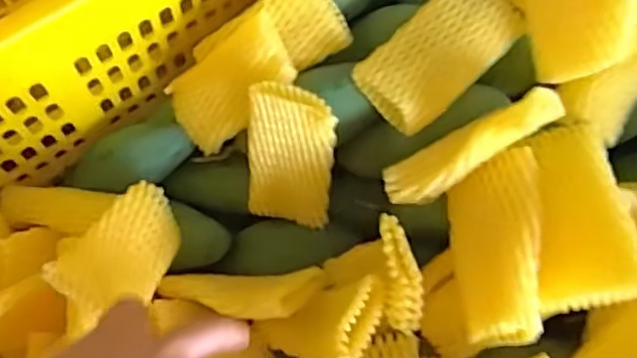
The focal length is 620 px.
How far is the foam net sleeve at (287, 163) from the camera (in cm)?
41.8
